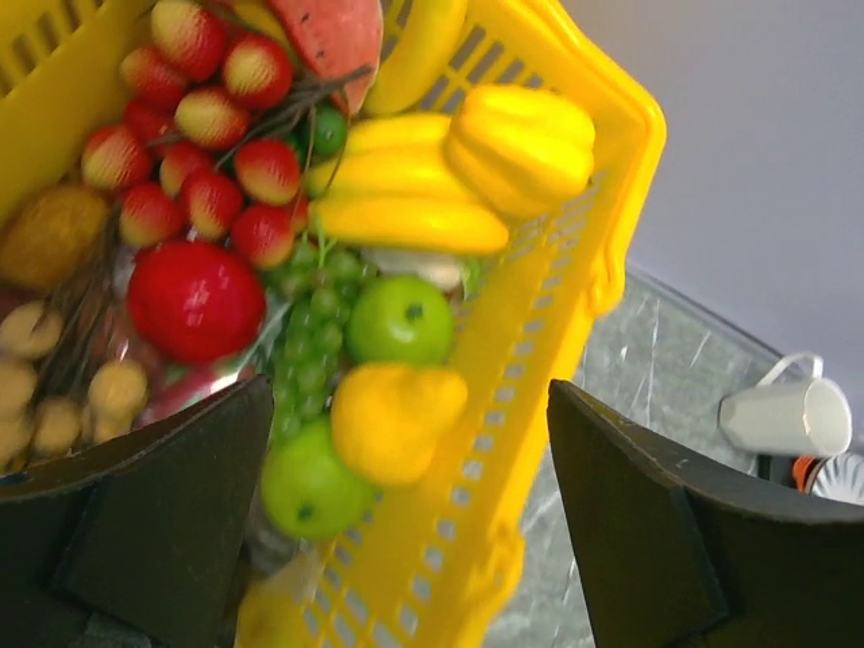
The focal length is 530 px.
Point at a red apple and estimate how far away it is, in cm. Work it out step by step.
Position in the image: (193, 299)
Endpoints: (143, 258), (249, 344)
Span in pixels = √((249 − 143)² + (344 − 258)²) = 136 px
True span ≈ 7.5 cm
Depth = focal length × true span / span in pixels = 530 × 7.5 / 136 = 29.2 cm
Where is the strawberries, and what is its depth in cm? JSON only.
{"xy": [176, 135], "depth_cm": 32.2}
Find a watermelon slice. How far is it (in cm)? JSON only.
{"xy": [346, 34], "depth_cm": 32.9}
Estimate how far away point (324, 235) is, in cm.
36.4
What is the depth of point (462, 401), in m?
0.293
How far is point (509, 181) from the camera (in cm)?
33.9
